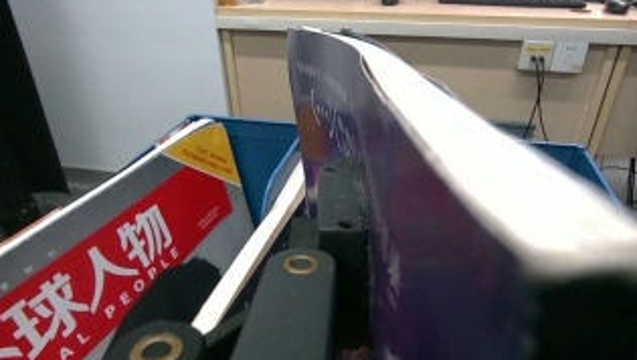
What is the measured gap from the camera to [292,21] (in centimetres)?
132.4

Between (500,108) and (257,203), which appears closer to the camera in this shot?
(257,203)

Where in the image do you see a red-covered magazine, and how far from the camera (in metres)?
[55,328], 0.204 metres

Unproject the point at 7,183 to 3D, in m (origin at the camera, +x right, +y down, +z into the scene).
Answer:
(-1.040, 0.009, 1.487)

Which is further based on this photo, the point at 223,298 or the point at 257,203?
the point at 257,203

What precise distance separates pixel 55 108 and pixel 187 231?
171.2 centimetres

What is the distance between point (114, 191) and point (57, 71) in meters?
1.65

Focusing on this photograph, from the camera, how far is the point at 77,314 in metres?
0.21

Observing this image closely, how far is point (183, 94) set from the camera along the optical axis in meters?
1.54

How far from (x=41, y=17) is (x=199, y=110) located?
609 mm

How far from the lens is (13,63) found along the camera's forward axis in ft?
4.37

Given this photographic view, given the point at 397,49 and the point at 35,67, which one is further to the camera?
the point at 35,67

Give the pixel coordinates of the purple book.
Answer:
[429,207]

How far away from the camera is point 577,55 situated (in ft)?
3.91

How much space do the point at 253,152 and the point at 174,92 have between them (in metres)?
1.36

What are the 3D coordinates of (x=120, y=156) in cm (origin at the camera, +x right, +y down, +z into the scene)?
(-78.3, -9.4, 175.4)

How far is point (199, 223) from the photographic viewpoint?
0.929ft

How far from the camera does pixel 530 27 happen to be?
46.58 inches

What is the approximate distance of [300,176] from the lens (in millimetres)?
249
